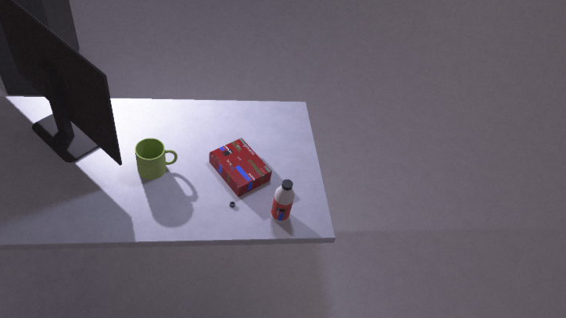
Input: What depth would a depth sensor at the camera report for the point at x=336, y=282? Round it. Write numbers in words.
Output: two hundred five centimetres
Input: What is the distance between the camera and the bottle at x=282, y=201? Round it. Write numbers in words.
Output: one hundred thirty-three centimetres
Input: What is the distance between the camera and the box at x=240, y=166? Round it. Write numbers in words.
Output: one hundred forty-seven centimetres
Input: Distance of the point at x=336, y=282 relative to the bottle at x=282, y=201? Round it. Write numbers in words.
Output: eighty-six centimetres
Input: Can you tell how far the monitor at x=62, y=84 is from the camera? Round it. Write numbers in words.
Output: one hundred thirty-three centimetres
